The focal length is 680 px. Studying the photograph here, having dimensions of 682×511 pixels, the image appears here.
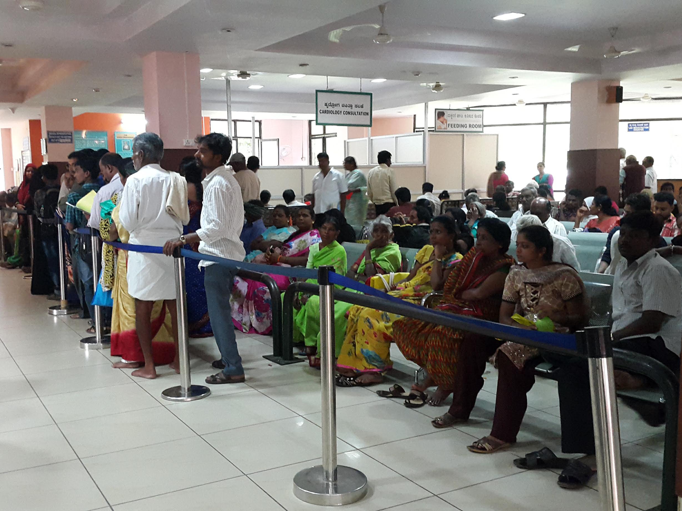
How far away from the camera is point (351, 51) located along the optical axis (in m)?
9.29

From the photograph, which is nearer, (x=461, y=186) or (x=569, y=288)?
(x=569, y=288)

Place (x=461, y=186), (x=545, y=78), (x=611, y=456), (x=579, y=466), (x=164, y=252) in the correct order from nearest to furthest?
(x=611, y=456) → (x=579, y=466) → (x=164, y=252) → (x=545, y=78) → (x=461, y=186)

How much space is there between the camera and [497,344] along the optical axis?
3.42 metres

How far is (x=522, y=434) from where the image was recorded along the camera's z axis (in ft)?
11.1

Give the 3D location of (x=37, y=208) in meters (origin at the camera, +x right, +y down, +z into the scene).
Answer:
(-3.27, -0.51, 7.19)

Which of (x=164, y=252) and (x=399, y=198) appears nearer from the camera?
(x=164, y=252)

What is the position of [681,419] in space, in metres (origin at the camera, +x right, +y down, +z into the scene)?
(1.07, 0.51, 2.19)

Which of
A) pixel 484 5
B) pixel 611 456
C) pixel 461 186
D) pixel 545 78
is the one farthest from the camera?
pixel 461 186

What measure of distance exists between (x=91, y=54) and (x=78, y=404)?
593 cm

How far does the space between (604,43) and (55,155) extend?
10.5 m

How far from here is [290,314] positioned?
4.57 meters

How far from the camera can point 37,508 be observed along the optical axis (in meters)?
2.61

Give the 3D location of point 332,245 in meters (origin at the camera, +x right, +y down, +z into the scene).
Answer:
(-0.06, -0.07, 4.77)

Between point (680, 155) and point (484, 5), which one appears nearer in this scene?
point (484, 5)

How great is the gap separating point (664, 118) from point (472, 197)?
9712 millimetres

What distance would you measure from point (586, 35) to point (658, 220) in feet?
24.7

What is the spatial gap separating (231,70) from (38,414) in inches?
303

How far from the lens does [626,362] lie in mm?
2264

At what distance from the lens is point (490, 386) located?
4.21m

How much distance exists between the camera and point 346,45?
923 centimetres

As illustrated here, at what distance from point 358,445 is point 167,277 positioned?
66.8 inches

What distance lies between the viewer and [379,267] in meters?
4.82
